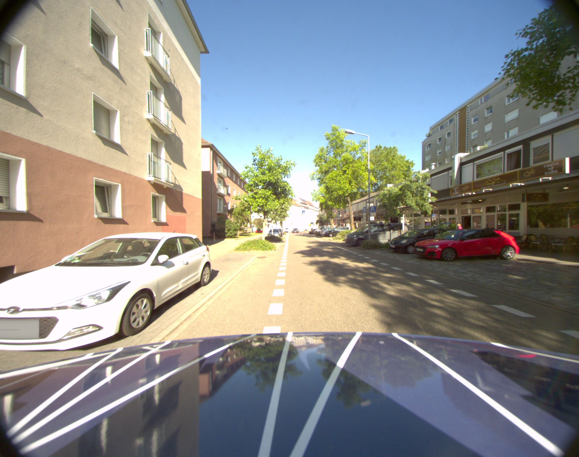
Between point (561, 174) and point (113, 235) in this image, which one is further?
point (561, 174)

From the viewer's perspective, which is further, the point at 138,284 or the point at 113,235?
the point at 113,235

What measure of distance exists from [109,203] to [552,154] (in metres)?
21.9

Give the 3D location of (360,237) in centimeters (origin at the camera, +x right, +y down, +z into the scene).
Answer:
(574, 52, 1666)

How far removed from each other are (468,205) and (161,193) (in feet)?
72.4

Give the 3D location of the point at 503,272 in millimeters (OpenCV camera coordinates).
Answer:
(7574, 1489, 7222)

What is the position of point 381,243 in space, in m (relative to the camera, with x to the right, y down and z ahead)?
(6.58, 0.93, 14.69)

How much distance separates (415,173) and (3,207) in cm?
1882

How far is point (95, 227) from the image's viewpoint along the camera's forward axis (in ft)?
22.4

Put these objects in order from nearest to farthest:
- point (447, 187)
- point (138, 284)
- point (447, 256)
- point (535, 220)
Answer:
point (138, 284) → point (447, 256) → point (535, 220) → point (447, 187)

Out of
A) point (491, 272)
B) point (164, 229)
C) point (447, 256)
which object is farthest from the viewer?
point (164, 229)

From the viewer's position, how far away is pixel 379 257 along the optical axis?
463 inches

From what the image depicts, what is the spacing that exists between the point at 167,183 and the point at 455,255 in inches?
572

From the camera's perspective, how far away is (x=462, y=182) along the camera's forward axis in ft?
56.2

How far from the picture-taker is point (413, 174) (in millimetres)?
14581

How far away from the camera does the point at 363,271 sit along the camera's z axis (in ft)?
25.5

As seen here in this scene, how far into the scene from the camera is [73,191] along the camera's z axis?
20.2ft

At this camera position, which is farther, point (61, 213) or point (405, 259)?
point (405, 259)

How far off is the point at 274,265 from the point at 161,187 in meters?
7.12

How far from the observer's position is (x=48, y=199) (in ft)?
18.1

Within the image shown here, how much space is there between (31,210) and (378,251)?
1541 centimetres

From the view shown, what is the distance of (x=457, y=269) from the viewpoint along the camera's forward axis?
26.4ft

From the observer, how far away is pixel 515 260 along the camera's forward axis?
9156 mm
